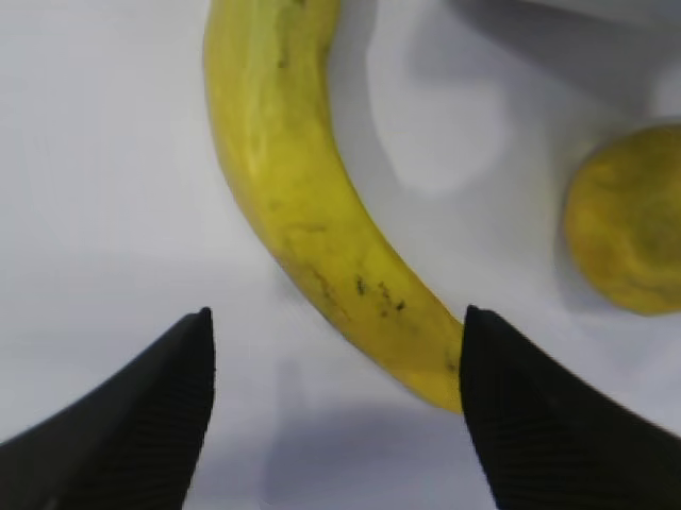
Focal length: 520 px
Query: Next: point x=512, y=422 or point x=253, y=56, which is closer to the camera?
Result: point x=512, y=422
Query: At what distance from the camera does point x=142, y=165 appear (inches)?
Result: 6.7
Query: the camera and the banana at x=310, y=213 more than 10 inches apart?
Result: No
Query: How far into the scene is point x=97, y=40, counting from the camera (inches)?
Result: 6.1
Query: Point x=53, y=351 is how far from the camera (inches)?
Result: 7.0
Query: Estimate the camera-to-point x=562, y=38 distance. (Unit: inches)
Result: 8.1
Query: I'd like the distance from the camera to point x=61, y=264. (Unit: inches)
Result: 6.7
